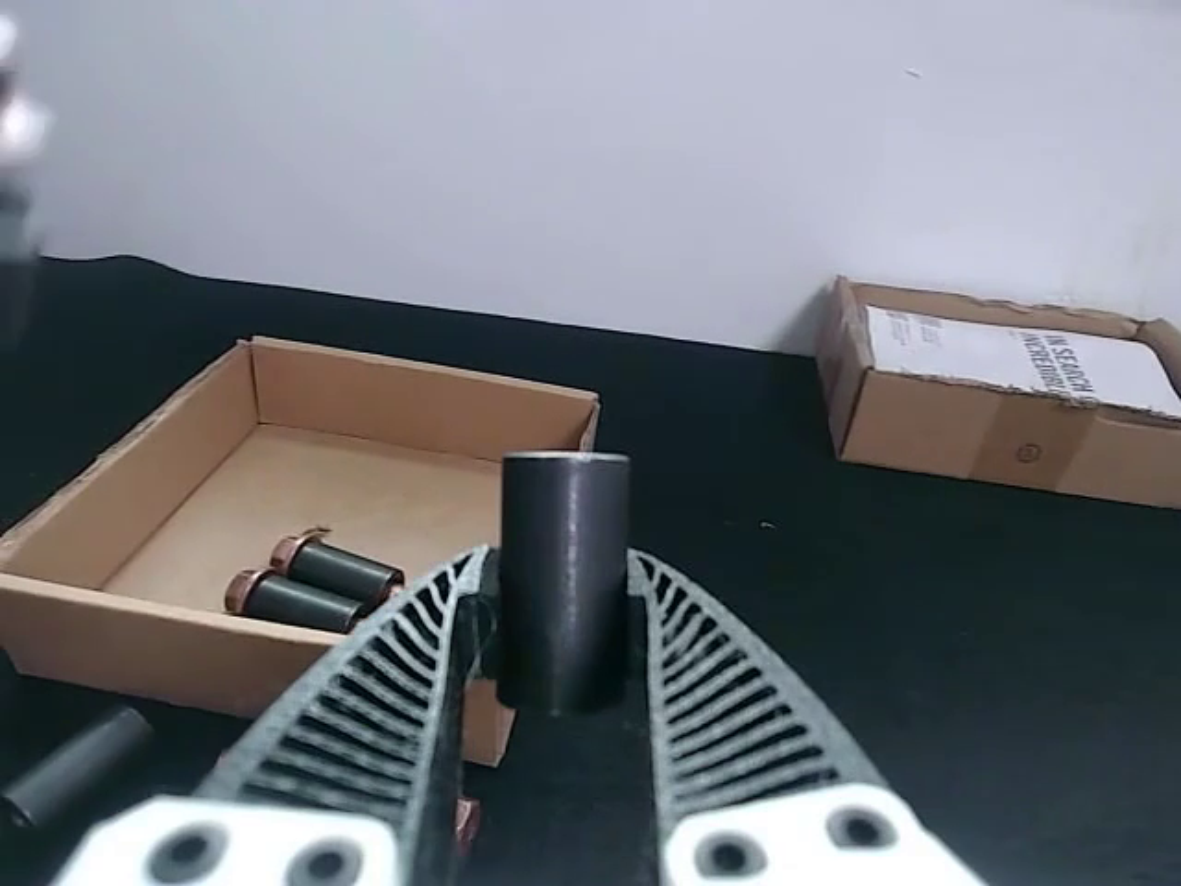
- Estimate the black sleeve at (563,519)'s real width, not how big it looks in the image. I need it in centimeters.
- 1.8 cm
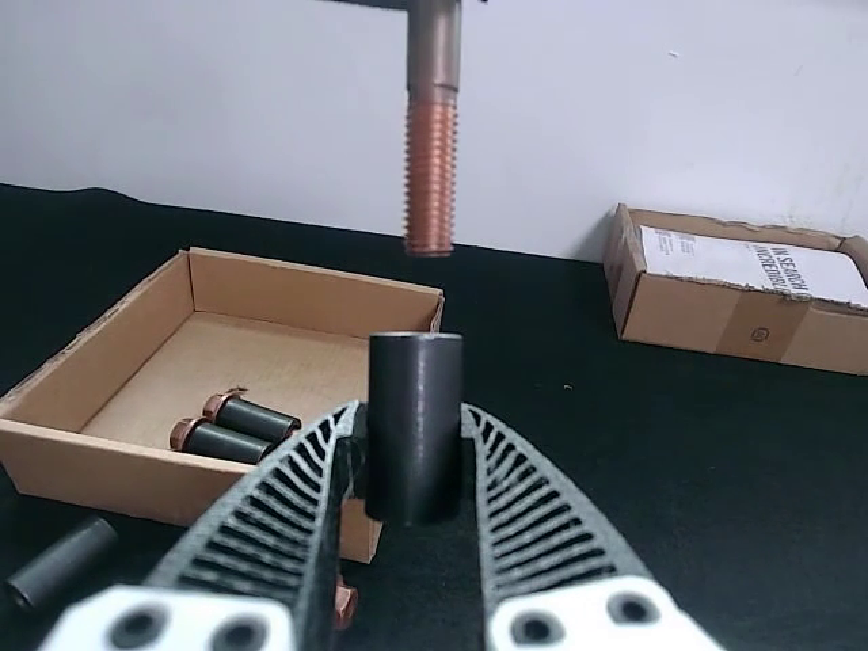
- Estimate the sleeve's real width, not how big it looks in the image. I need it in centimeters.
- 1.9 cm
